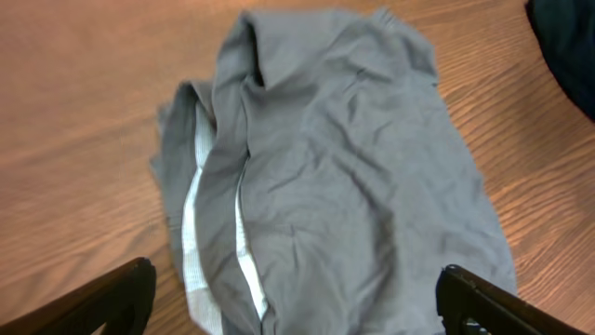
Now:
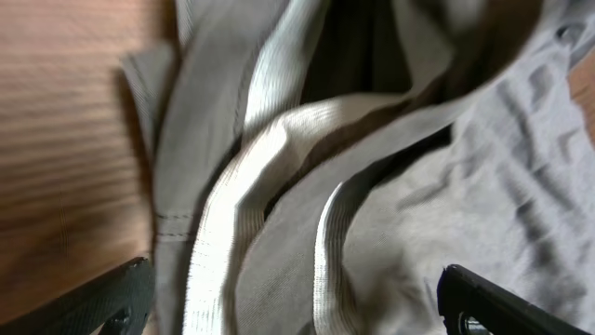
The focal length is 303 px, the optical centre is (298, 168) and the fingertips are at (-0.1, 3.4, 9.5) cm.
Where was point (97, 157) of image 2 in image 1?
[148, 201]
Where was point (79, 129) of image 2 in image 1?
[140, 191]
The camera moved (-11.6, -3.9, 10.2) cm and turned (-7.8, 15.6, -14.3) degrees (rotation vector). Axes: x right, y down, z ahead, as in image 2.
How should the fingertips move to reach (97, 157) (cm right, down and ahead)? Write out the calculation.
In image 1: (148, 201)
Lens distortion: small
With the camera's turn undone = (148, 201) rotated by (7.8, -15.6, 14.3) degrees = (27, 105)
Parallax in x = 27 - 97 = -70 px
Pixels from centre = 27 - 298 = -271 px
Depth = (focal length * move right - pixels from centre * move ahead) / parallax = (303 * (-11.6) - (-271) * 10.2) / (-70) = (-3514.8 - (-2764.2)) / (-70) = -750.6 / (-70) = 10.7 cm
Right of the camera = (x - centre x) * depth / focal length = (97 - 298) * 10.7 / 303 = -7.1 cm
Down from the camera = (y - centre y) * depth / focal length = (157 - 168) * 10.7 / 303 = -0.4 cm
From the fingertips = (right, down, depth) - fingertips = (-7.1, -0.4, 10.7) - (-0.1, 3.4, 9.5) = (-7.0, -3.8, 1.2) cm
Between the fingers? no
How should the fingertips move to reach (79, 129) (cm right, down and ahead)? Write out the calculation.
In image 1: (140, 191)
Lens distortion: small
With the camera's turn undone = (140, 191) rotated by (7.8, -15.6, 14.3) degrees = (17, 90)
Parallax in x = 17 - 79 = -62 px
Pixels from centre = 17 - 298 = -281 px
Depth = (focal length * move right - pixels from centre * move ahead) / parallax = (303 * (-11.6) - (-281) * 10.2) / (-62) = (-3514.8 - (-2866.2)) / (-62) = -648.6 / (-62) = 10.5 cm
Right of the camera ~ -7.7 cm
Down from the camera ~ -1.3 cm
From the fingertips = (right, down, depth) - fingertips = (-7.7, -1.3, 10.5) - (-0.1, 3.4, 9.5) = (-7.6, -4.7, 1.0) cm
Between the fingers? no
